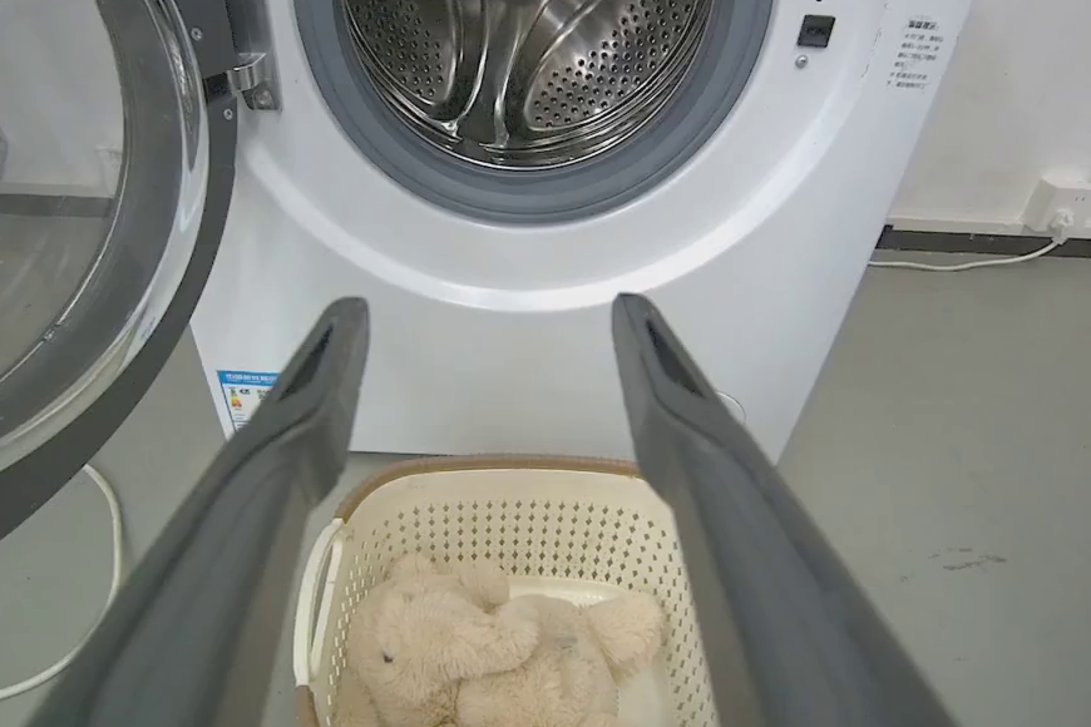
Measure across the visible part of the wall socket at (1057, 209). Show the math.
Actual size ≈ 10.6 cm
Endpoints: (1047, 232), (1074, 176)
Size in pixels = √((1074 − 1047)² + (232 − 176)²) = 62 px
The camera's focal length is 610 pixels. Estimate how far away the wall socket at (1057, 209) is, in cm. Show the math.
Depth = focal length × actual size / size in pixels = 610 × 10.6 / 62 = 104.3 cm
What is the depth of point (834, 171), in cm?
47.2
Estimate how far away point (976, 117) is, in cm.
98.5
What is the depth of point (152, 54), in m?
0.29
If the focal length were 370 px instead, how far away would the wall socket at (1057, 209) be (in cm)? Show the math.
Depth = focal length × actual size / size in pixels = 370 × 10.6 / 62 = 63.3 cm
